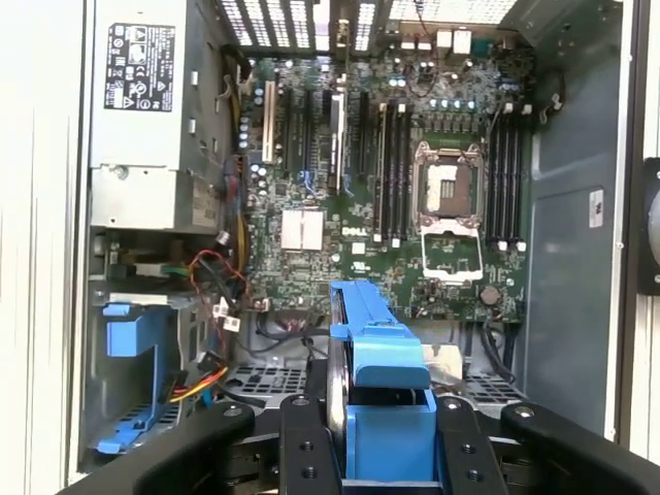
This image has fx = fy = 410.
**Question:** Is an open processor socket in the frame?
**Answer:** Yes

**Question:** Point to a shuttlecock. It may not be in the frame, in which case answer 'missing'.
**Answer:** missing

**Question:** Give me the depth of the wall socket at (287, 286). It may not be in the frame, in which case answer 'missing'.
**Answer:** missing

